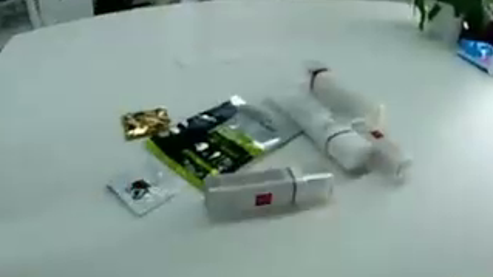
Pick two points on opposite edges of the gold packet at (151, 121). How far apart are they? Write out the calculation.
Physical span ≈ 6.5 cm
Endpoints: (122, 128), (169, 118)
Apparent span = √((169 − 122)² + (128 − 118)²) = 48 px
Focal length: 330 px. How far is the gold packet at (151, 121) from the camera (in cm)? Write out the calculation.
Depth = focal length × physical span / apparent span = 330 × 6.5 / 48 = 44.7 cm
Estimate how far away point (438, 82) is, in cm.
59.4
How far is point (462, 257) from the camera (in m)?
0.247
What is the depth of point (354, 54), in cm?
68.9
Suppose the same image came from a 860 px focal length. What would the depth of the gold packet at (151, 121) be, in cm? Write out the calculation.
Depth = focal length × physical span / apparent span = 860 × 6.5 / 48 = 116.5 cm
